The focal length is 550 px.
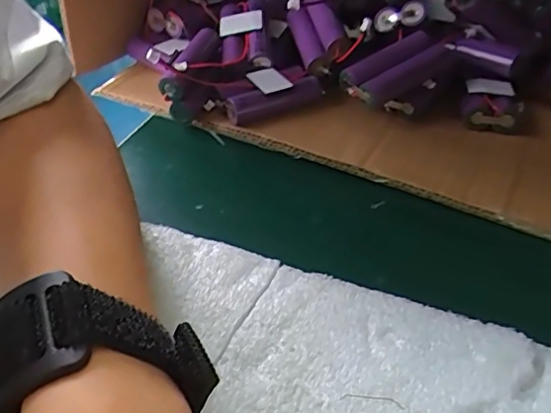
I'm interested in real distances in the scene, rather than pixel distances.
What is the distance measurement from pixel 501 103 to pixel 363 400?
23.7cm

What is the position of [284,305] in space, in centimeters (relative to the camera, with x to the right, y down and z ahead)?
(0.4, 4.4, 24.2)

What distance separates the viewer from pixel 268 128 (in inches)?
13.87

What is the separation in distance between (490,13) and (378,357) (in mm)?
270

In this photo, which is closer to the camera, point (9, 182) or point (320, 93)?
point (9, 182)

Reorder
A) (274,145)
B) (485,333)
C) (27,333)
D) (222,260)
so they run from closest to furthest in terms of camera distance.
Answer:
(27,333), (485,333), (222,260), (274,145)

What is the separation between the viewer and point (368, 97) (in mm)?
351

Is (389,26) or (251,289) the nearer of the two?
(251,289)

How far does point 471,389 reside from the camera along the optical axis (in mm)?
213

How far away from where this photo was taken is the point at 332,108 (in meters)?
0.372

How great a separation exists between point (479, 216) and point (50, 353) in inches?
9.50

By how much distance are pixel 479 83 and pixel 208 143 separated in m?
0.189

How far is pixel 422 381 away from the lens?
0.214 meters

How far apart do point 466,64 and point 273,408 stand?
0.293 m

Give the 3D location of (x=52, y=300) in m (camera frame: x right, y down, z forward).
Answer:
(-0.062, 0.026, 0.153)

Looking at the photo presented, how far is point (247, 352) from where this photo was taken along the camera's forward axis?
225mm

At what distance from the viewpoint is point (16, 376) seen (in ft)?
0.470

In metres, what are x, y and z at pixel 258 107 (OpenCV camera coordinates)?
(-0.011, -0.064, 0.356)

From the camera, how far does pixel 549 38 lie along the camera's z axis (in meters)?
0.397

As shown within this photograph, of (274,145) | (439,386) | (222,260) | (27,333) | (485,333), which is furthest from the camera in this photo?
(274,145)

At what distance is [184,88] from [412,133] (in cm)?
15.1

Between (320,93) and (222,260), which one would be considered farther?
(320,93)

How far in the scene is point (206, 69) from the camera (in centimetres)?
36.1
